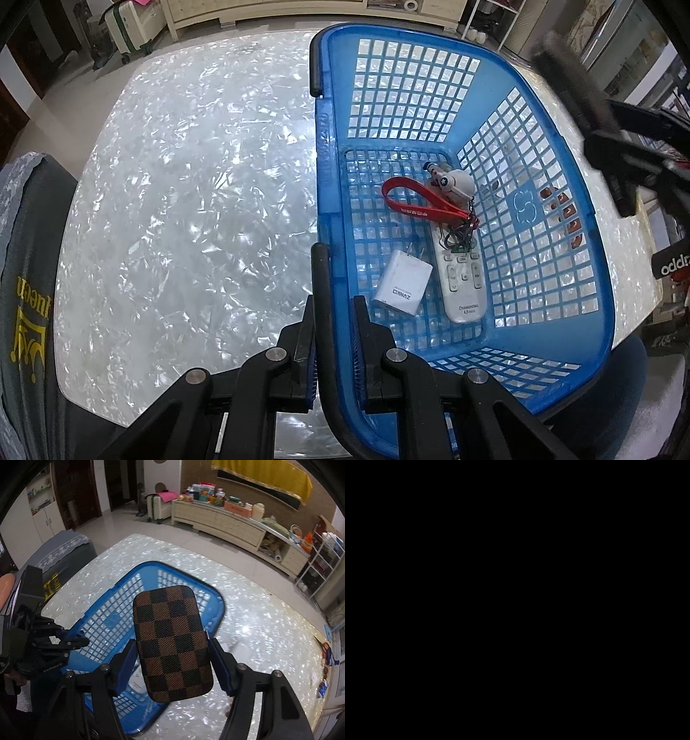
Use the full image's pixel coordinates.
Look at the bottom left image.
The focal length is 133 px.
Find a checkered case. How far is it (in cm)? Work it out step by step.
Location: (172, 640)
Opposite edges: (137, 650), (207, 637)
Apparent size = sqrt((207 - 137)^2 + (650 - 637)^2) = 71 px
Physical size ≈ 6.3 cm
Depth = focal length * physical size / apparent size = 133 * 6.3 / 71 = 11.8 cm
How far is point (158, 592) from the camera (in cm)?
12.4
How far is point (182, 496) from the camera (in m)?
1.22
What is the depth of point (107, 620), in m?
0.23
